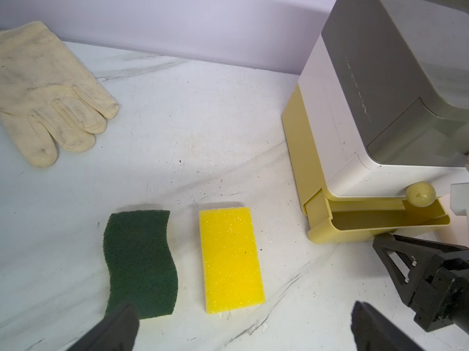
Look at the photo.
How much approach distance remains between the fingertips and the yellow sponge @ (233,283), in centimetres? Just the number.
12.2

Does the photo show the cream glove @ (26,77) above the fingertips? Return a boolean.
True

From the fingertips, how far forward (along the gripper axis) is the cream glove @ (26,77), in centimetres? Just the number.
29.4

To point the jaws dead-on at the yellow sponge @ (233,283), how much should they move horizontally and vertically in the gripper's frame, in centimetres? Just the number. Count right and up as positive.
-1.6, -12.2

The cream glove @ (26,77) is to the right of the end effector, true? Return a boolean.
False

